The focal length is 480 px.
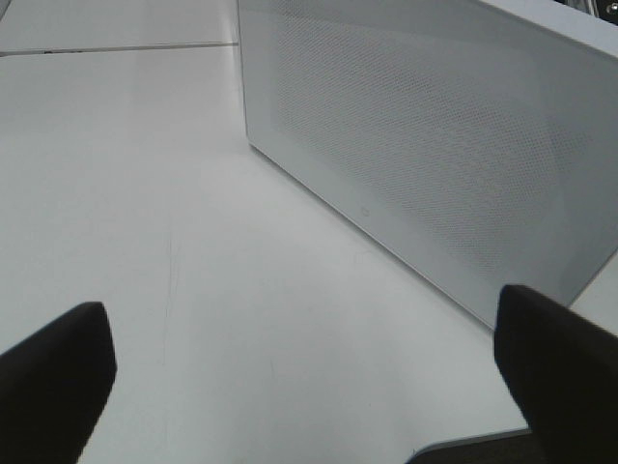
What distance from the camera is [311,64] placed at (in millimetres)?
396

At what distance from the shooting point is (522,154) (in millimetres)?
291

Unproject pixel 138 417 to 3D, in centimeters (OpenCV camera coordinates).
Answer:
(-12.6, 15.4, 35.9)

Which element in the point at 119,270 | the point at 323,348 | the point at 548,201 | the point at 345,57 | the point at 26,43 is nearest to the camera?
the point at 548,201

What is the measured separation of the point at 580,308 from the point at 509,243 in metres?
0.15

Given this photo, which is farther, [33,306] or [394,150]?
[33,306]

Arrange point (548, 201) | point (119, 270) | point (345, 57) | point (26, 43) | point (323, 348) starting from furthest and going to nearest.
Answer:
point (26, 43) > point (119, 270) > point (323, 348) > point (345, 57) > point (548, 201)

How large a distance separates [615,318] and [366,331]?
0.22 meters

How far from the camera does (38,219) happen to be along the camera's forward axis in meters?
0.48

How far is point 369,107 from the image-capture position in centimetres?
37.1

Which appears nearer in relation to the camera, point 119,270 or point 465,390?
point 465,390

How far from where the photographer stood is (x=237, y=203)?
503 millimetres

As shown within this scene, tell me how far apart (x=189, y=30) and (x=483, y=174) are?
22.52 inches

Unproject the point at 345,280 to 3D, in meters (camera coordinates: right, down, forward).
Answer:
(0.035, 0.065, 0.442)

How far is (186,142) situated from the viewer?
0.57 metres

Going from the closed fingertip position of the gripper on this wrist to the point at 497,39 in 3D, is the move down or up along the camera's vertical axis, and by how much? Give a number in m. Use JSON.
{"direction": "up", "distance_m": 0.126}

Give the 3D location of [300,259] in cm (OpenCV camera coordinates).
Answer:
(-0.6, 4.7, 45.7)

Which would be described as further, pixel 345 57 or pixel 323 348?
pixel 323 348

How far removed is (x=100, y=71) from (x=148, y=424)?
494 mm

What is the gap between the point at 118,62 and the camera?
0.68 metres

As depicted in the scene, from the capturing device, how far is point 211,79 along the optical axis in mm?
654

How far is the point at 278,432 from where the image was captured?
35.3 centimetres

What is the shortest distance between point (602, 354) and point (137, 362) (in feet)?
1.21

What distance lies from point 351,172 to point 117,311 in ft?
0.79

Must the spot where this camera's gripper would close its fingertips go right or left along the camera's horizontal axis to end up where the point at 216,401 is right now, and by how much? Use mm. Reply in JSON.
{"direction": "left", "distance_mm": 69}

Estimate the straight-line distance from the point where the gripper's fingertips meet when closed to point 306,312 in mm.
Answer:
304

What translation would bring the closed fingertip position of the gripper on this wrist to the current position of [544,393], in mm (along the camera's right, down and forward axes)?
(51, 7, -18)
